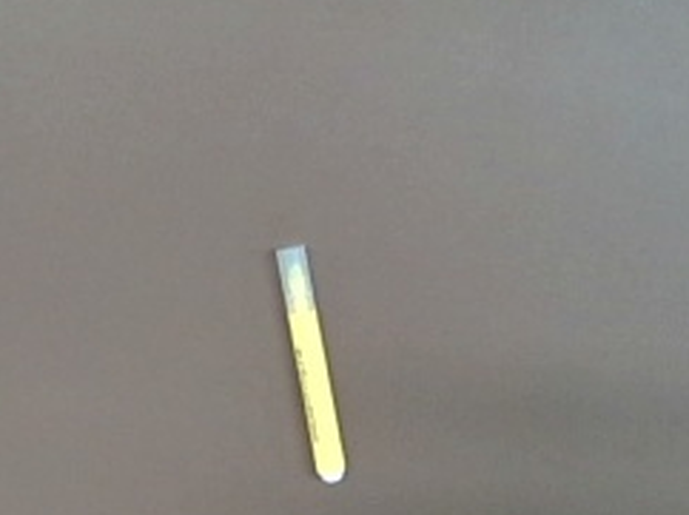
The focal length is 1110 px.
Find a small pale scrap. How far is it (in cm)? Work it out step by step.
Pixel: (297, 271)
Edges: (290, 246), (333, 481)
Apparent span = sqrt((333 - 290)**2 + (481 - 246)**2) = 239 px
Physical span ~ 13.4 cm
Depth = focal length * physical span / apparent span = 1110 * 13.4 / 239 = 62.2 cm
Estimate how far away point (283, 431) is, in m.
0.609
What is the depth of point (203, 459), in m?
0.609
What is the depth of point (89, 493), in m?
0.610
